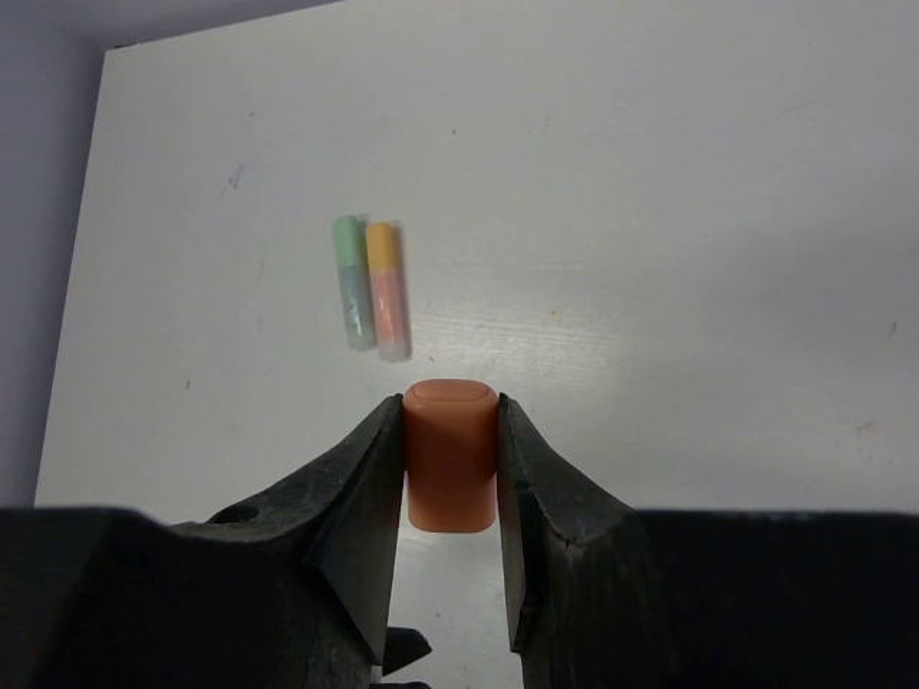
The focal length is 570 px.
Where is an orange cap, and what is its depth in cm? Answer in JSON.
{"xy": [451, 415], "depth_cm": 13.5}
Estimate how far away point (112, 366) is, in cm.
61.9
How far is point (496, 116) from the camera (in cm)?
46.6
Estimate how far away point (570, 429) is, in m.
0.415
